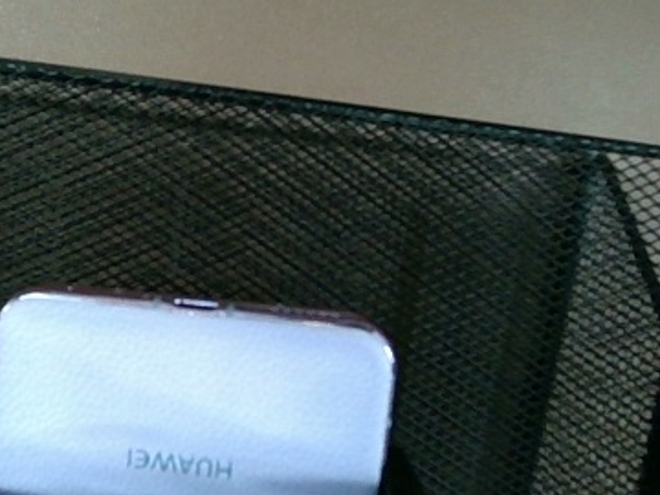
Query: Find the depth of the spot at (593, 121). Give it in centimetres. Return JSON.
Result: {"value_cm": 24.8}
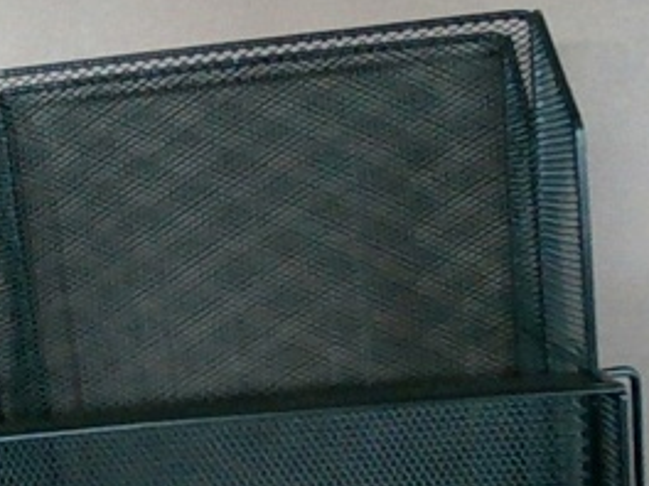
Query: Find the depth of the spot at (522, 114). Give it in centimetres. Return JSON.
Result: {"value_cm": 42.6}
